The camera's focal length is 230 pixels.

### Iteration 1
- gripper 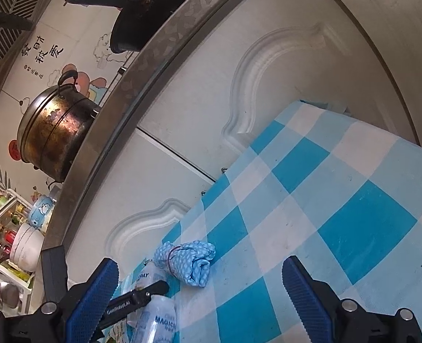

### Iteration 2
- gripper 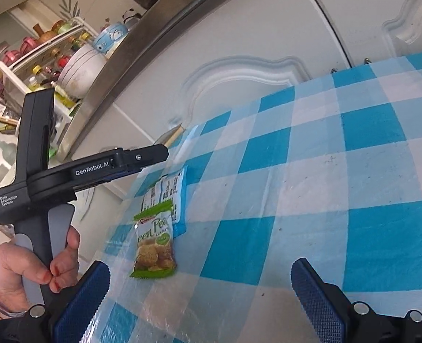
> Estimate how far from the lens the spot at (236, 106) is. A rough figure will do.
About 357 mm from the camera.
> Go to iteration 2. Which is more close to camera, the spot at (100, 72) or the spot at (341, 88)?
The nearer one is the spot at (341, 88).
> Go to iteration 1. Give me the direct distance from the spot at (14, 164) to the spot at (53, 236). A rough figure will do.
Approximately 807 mm.
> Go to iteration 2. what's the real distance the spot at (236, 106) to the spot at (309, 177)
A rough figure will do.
Straight line: 221 mm.
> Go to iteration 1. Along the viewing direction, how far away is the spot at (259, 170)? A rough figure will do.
The spot at (259, 170) sits about 274 mm away.
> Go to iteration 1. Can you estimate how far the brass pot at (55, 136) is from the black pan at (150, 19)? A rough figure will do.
I'd say 355 mm.
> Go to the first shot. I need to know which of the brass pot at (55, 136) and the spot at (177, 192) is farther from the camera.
The brass pot at (55, 136), I'd say.
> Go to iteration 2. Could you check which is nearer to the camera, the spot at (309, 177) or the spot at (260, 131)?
That's the spot at (309, 177).
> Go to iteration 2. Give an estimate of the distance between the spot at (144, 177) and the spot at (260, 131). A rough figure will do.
Close to 248 mm.
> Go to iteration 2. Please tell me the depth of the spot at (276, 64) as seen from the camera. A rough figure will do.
282 mm from the camera.
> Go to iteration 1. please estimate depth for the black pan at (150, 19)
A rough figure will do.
Around 407 mm.
